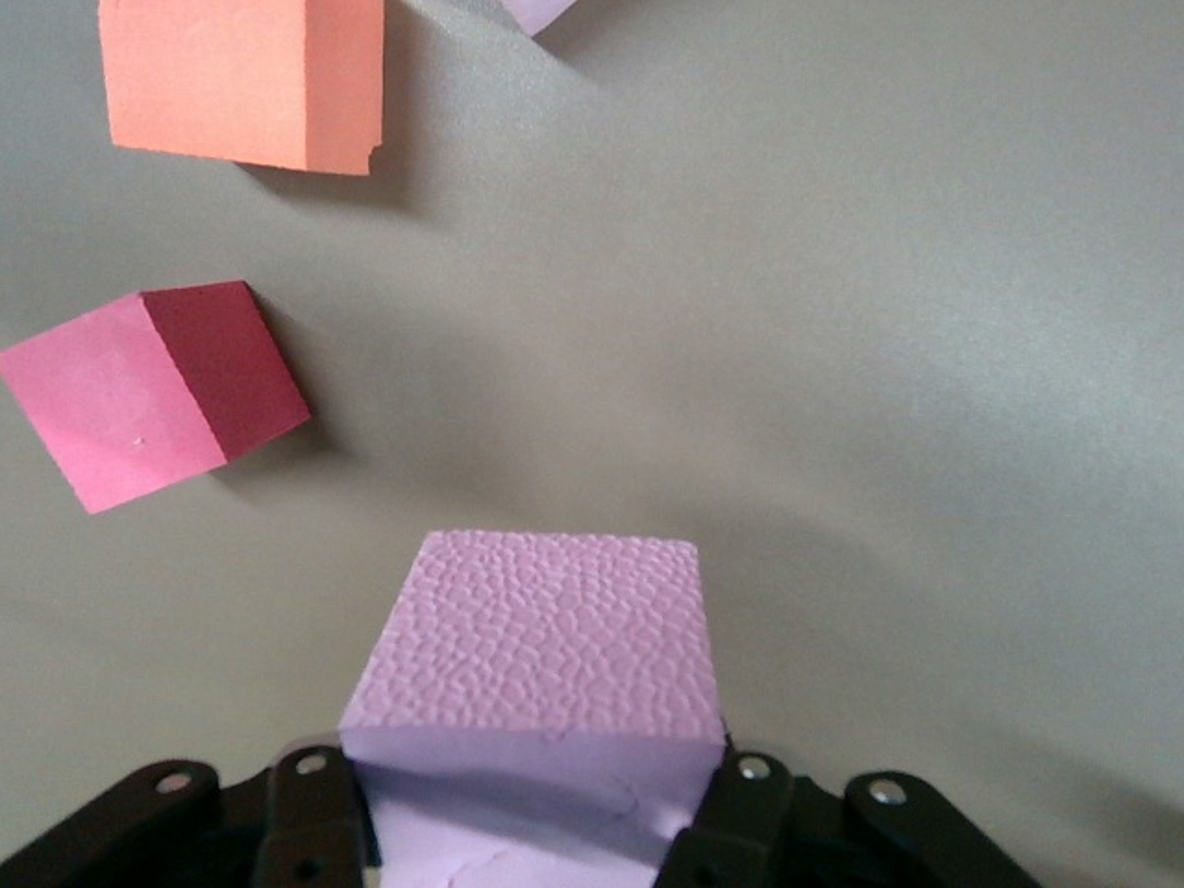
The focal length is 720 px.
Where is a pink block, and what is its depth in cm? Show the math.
Pixel: (158, 387)
Opposite edges: (113, 301), (191, 475)
Size in pixels = √((191 - 113)² + (475 - 301)²) = 191 px
True size ≈ 5.9 cm
Depth = focal length · true size / size in pixels = 720 · 5.9 / 191 = 22.2 cm
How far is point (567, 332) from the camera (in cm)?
27.1
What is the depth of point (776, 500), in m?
0.28
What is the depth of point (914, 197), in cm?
24.6
